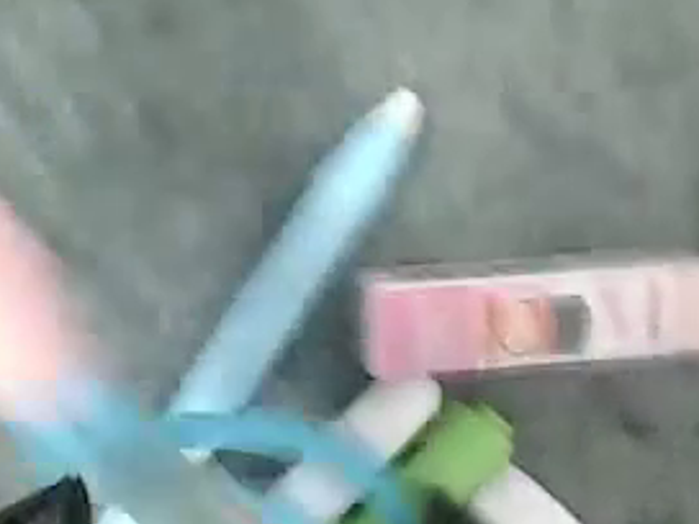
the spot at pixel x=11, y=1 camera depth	7.3 in.
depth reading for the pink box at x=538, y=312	7.8 in.
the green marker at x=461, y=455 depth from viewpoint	8.0 in.
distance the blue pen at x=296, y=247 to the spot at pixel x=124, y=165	1.3 in.
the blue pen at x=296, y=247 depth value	7.8 in.
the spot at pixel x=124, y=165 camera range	7.6 in.
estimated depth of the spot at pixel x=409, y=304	7.6 in.
